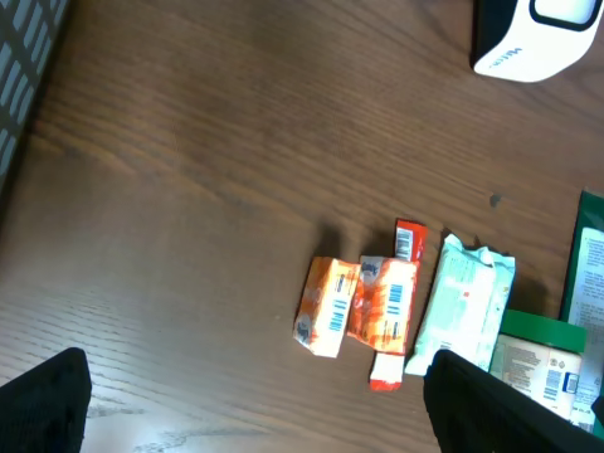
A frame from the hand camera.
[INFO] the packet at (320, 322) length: 7 cm
